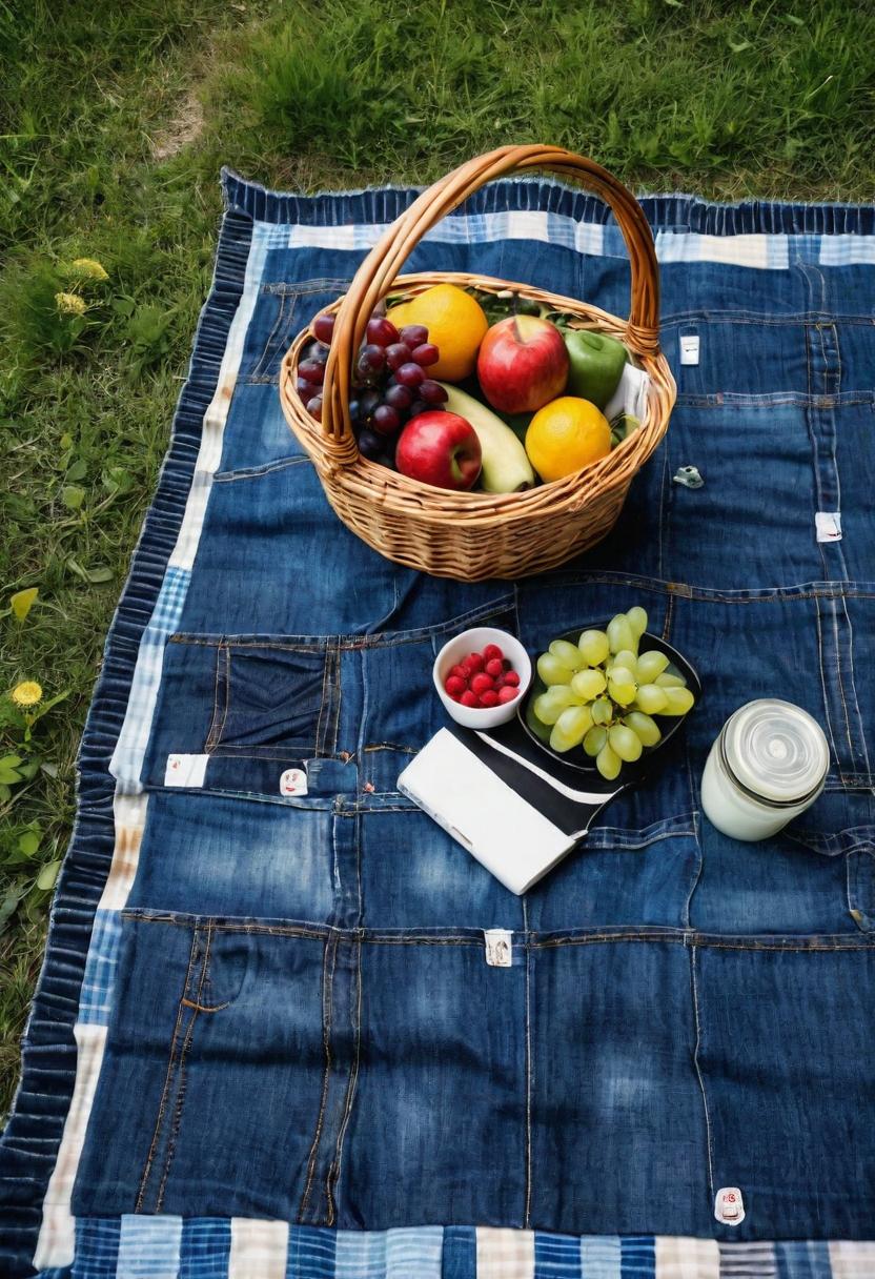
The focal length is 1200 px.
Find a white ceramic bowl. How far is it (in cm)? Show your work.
Pixel: (477, 646)
Edge pixels: (477, 727), (485, 627)
Size in the image = sqrt((485 - 477)**2 + (727 - 627)**2) = 100 px
True size ~ 8.7 cm
Distance = focal length * true size / size in the image = 1200 * 8.7 / 100 = 104.4 cm
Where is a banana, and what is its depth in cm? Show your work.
Pixel: (492, 445)
Edge pixels: (448, 383), (522, 489)
Size in the image = sqrt((522 - 448)**2 + (489 - 383)**2) = 129 px
True size ~ 11.1 cm
Distance = focal length * true size / size in the image = 1200 * 11.1 / 129 = 103.3 cm
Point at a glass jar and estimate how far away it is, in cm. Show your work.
Pixel: (764, 769)
Edge pixels: (725, 834), (799, 708)
Size in the image = sqrt((799 - 725)**2 + (834 - 708)**2) = 146 px
True size ~ 11.5 cm
Distance = focal length * true size / size in the image = 1200 * 11.5 / 146 = 94.5 cm
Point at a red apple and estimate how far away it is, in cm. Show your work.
Pixel: (522, 365)
Edge pixels: (509, 412), (535, 316)
Size in the image = sqrt((535 - 509)**2 + (412 - 316)**2) = 99 px
True size ~ 8.4 cm
Distance = focal length * true size / size in the image = 1200 * 8.4 / 99 = 101.8 cm
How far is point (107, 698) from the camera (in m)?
1.15
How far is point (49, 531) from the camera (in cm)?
131.0
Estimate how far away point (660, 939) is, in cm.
99.8
